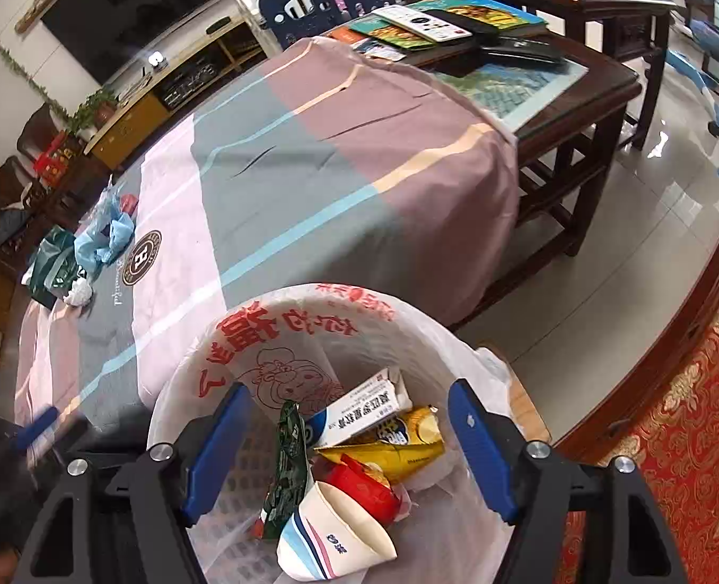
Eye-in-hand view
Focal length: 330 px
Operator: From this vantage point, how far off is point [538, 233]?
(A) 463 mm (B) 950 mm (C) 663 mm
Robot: C
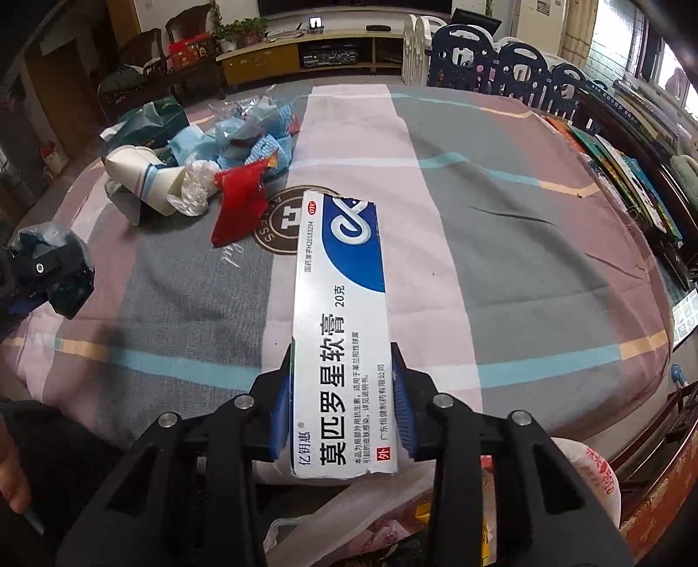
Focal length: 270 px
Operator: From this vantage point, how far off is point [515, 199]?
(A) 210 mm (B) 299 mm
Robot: A
